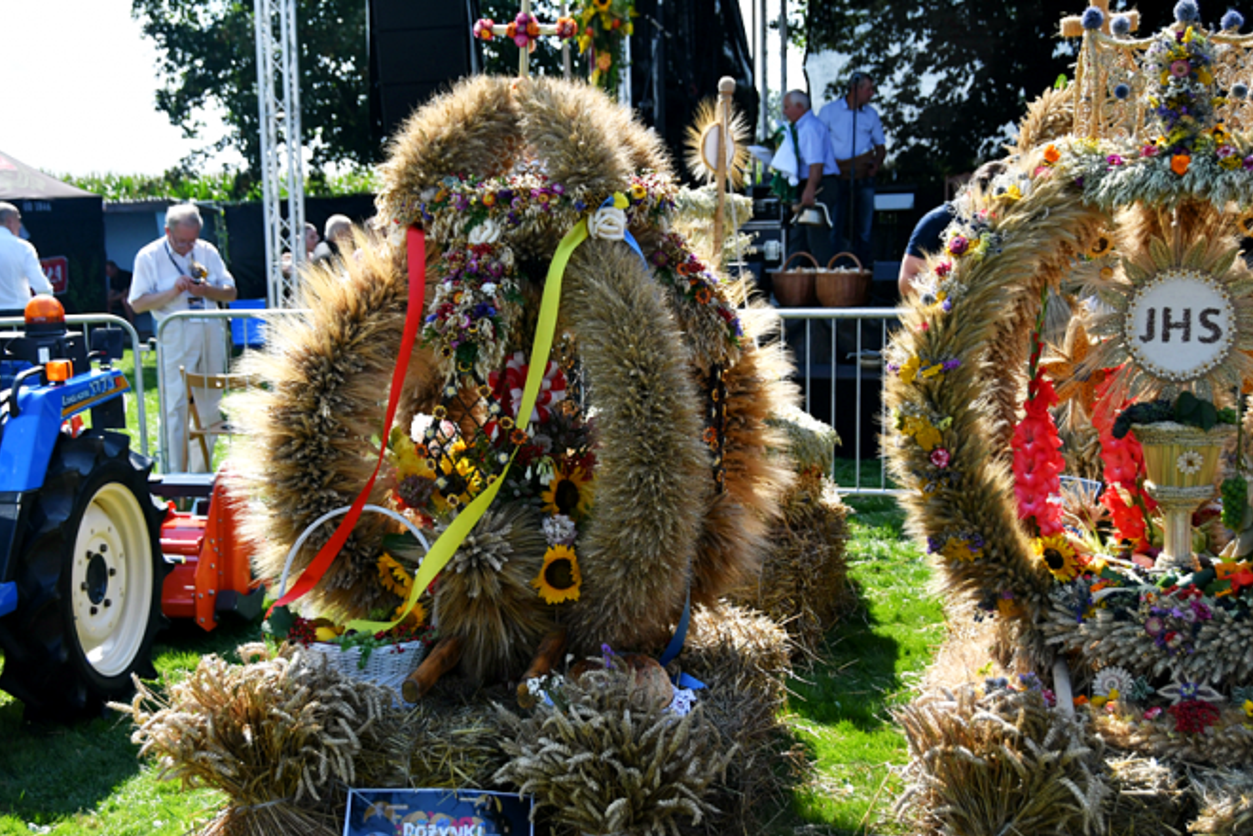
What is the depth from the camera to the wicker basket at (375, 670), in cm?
376.4
